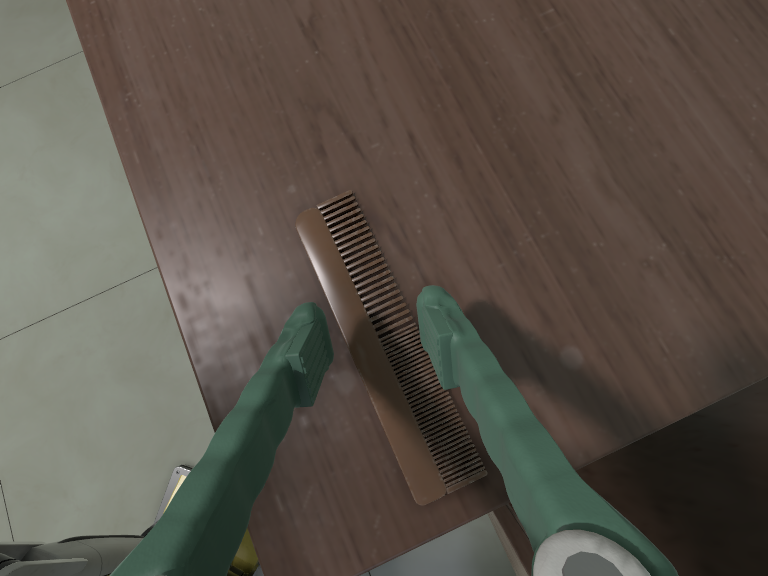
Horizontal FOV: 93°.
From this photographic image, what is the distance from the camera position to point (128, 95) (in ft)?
0.81

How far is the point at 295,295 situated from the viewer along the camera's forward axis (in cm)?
21.5

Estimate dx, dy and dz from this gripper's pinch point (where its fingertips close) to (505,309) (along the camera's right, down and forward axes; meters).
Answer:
(0.073, -0.006, 0.030)

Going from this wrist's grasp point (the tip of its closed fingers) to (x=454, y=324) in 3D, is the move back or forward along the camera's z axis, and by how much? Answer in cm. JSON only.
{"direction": "back", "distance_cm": 3.4}

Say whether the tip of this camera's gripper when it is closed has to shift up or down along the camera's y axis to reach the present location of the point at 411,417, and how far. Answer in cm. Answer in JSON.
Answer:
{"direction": "down", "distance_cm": 5.0}

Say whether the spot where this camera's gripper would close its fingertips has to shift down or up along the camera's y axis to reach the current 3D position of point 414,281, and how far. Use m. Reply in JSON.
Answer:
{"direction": "up", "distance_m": 0.022}

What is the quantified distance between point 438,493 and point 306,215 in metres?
0.17

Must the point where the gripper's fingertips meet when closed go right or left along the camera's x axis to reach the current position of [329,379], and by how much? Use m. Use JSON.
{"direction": "left", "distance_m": 0.026}

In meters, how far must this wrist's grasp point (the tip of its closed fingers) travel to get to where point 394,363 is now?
0.04

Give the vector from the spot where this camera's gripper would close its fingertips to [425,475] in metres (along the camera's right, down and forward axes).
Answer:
(0.026, 0.078, 0.013)

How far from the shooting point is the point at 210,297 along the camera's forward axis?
0.22m

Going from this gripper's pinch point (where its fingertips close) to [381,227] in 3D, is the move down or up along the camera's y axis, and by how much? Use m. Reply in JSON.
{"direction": "up", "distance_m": 0.055}

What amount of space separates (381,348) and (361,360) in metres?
0.01

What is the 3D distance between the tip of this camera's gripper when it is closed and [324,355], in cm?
2.7

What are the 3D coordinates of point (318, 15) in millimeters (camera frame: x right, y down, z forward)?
(-45, -185, 250)

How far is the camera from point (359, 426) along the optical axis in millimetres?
199

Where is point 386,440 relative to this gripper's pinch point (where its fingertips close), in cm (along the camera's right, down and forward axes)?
(0.6, 6.3, 2.1)

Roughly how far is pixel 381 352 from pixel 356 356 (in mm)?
14

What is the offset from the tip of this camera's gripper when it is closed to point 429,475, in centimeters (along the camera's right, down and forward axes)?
(2.8, 7.8, 1.3)

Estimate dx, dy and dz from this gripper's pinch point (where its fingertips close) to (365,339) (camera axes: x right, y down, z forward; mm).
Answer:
(-6, 10, 28)
